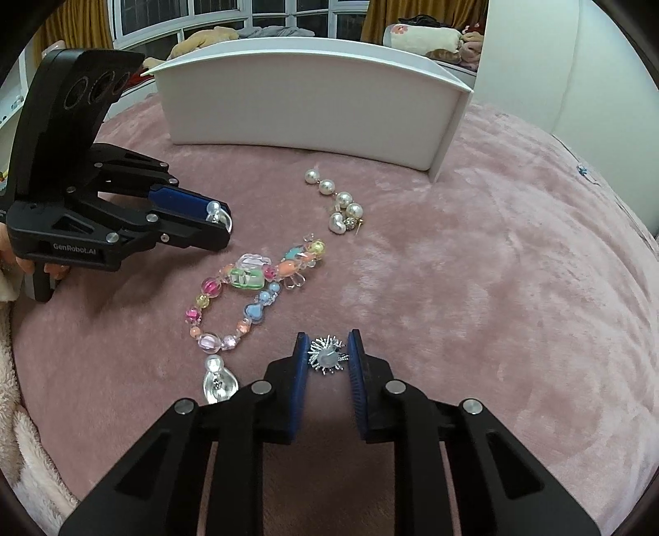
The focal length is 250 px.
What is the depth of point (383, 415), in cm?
7.0
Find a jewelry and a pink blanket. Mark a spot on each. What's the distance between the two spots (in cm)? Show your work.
Jewelry: at (325, 358), depth: about 11.4 cm
Pink blanket: at (506, 283), depth: about 13.7 cm
Difference across the image: about 12.3 cm
Depth difference = 13.7 - 11.4 = 2.3 cm
Total distance = sqrt(difference across the image^2 + depth difference^2) = sqrt(12.3^2 + 2.3^2) = 12.5 cm
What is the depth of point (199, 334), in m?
0.119
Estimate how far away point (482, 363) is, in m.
0.109
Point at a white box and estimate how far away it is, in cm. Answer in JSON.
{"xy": [333, 95], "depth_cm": 16.6}
